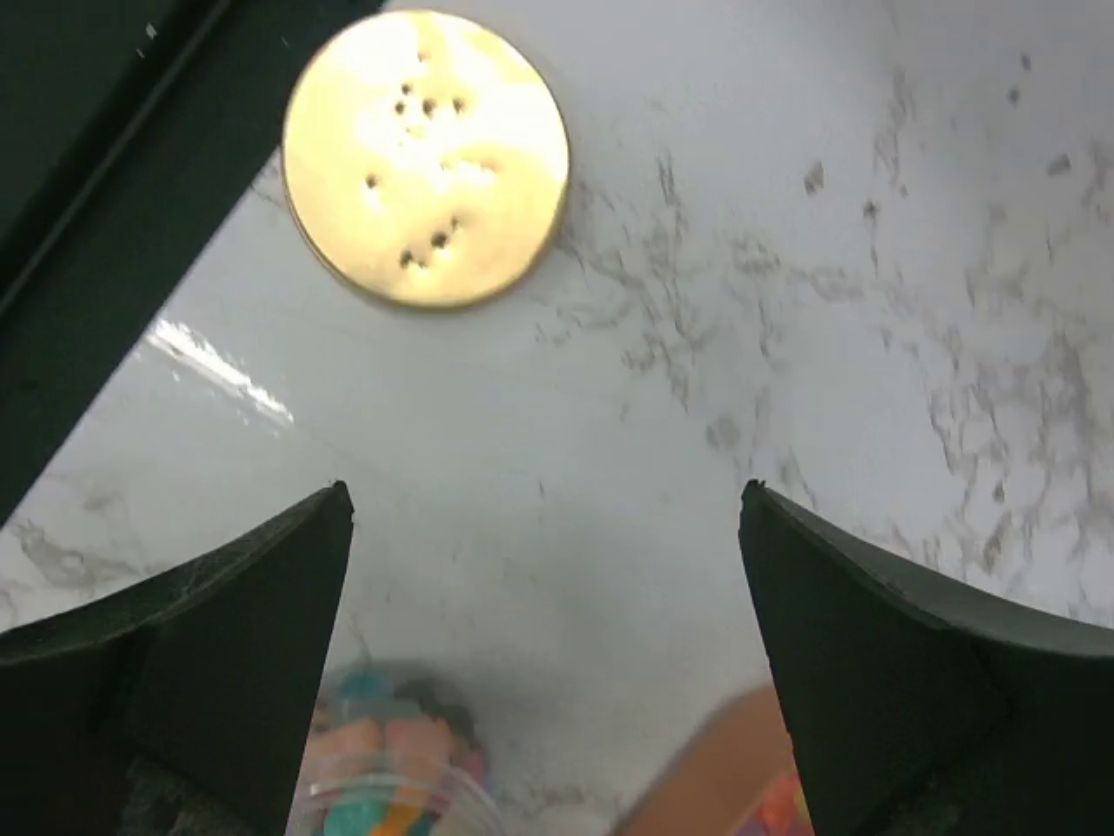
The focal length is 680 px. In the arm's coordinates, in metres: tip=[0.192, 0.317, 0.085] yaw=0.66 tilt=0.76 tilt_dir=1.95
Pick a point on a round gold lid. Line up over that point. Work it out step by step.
Round gold lid: at (427, 143)
Going straight down, the gripper lands at: (487, 450)
Offset right in the image ~ -0.018 m
Offset up in the image ~ 0.093 m
Image right, in the arm's axes = (cos(yaw), sin(yaw)) = (cos(0.66), sin(0.66)) = (0.790, 0.613)
Image up, in the arm's axes = (-sin(yaw), cos(yaw)) = (-0.613, 0.790)
Move = offset right * image right + offset up * image up = -0.018 * (0.790, 0.613) + 0.093 * (-0.613, 0.790) = (-0.071, 0.062) m
Goal = tip + move = (0.192, 0.317) + (-0.071, 0.062) = (0.121, 0.379) m
Distance to move = sqrt((-0.071)**2 + 0.062**2) = 0.094 m
Lined up to begin with (within 0.02 m)? 0.094 >= 0.02, so no
